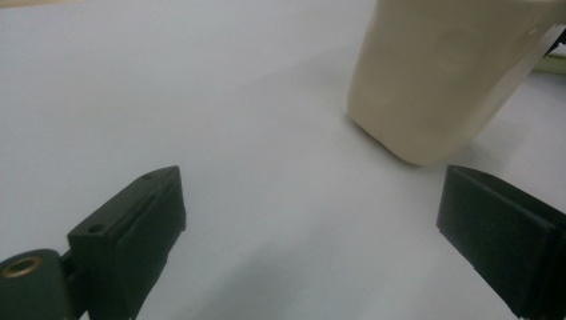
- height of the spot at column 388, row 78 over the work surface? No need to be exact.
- 52 mm
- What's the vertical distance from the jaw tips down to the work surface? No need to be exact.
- 52 mm
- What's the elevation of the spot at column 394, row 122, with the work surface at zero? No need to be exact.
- 29 mm
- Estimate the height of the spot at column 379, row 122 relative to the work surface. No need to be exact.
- 22 mm
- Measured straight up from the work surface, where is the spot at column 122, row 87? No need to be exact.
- 0 mm
